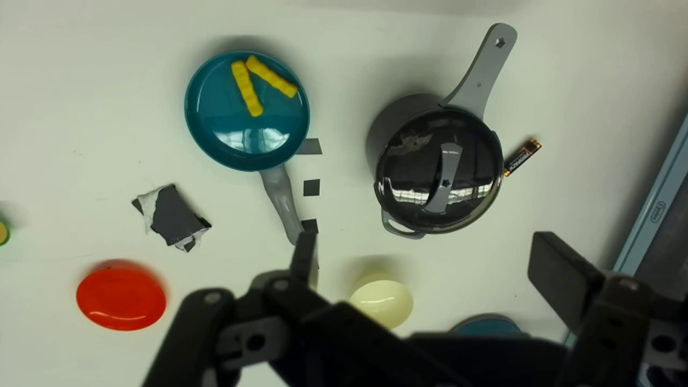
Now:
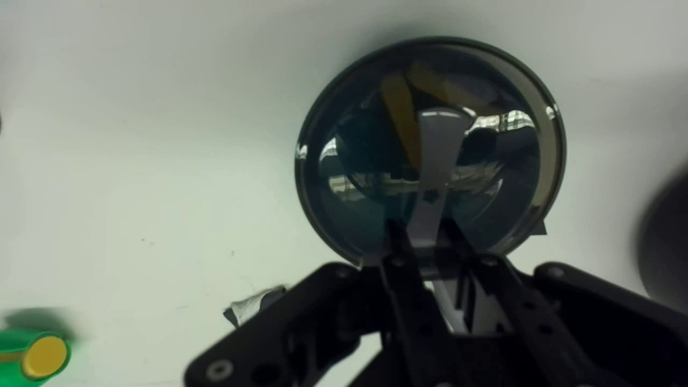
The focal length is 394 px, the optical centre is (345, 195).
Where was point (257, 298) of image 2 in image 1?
[155, 191]
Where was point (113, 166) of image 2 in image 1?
[56, 101]
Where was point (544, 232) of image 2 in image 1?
[319, 152]
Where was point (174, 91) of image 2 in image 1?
[105, 57]
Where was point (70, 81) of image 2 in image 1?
[28, 43]
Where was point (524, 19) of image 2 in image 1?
[303, 42]
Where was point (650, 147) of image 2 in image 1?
[365, 110]
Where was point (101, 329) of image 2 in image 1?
[35, 218]
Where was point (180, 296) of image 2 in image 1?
[101, 192]
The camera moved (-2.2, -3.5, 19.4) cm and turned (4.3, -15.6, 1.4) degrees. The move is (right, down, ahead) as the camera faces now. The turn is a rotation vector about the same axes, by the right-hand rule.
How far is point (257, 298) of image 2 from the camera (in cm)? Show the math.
Same point in image 1: (155, 191)
Lens distortion: small
Without the rotation = (155, 191) rotated by (-4.3, 15.6, -1.4) degrees = (275, 223)
Disparity in y = 223 - 298 = -75 px
Pixels from centre = 223 - 195 = 28 px
Depth = (focal length * move down - pixels from centre * move ahead) / disparity = (394 * (-3.5) - 28 * 19.4) / (-75) = (-1379 - 543.2) / (-75) = -1922.2 / (-75) = 25.6 cm
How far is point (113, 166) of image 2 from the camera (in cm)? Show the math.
Same point in image 1: (56, 101)
Lens distortion: small
Without the rotation = (56, 101) rotated by (-4.3, 15.6, -1.4) degrees = (197, 147)
Disparity in x = 197 - 113 = 84 px
Pixels from centre = 197 - 345 = -148 px
Depth = (focal length * move right - pixels from centre * move ahead) / disparity = (394 * (-2.2) - (-148) * 19.4) / 84 = (-866.8 - (-2871.2)) / 84 = 2004.4 / 84 = 23.9 cm
